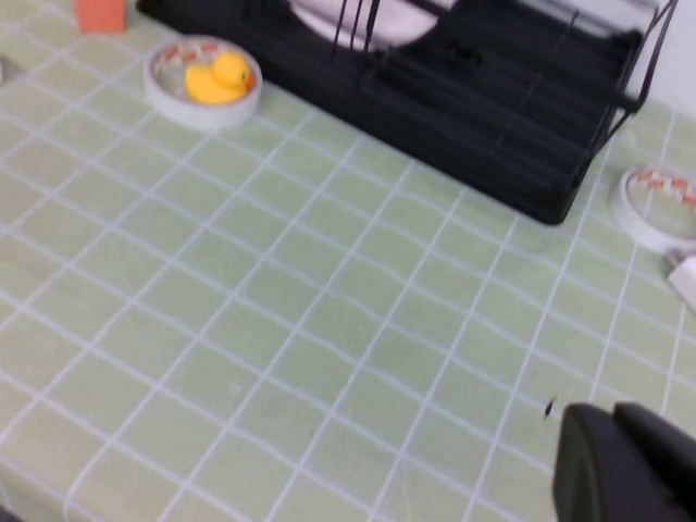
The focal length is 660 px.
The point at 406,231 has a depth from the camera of 49.4 centimetres.
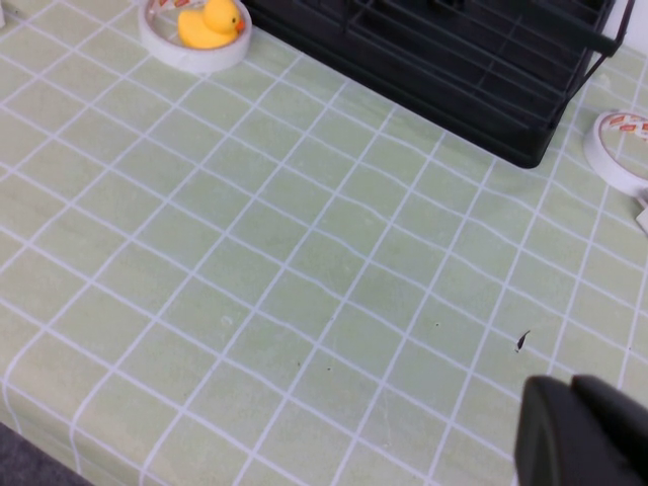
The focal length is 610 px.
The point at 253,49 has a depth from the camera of 52.7 centimetres.
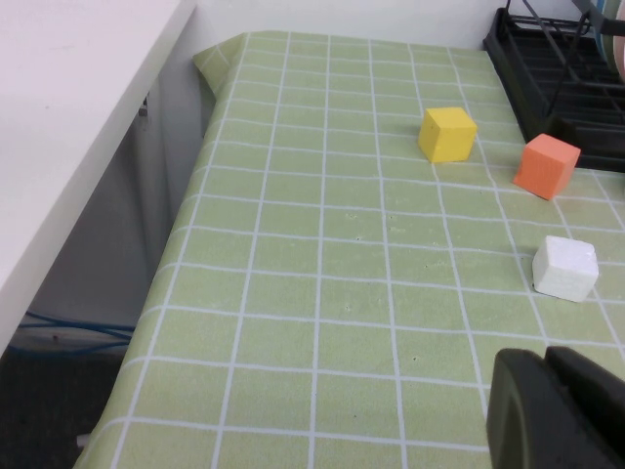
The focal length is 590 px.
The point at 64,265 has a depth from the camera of 107.0 centimetres.
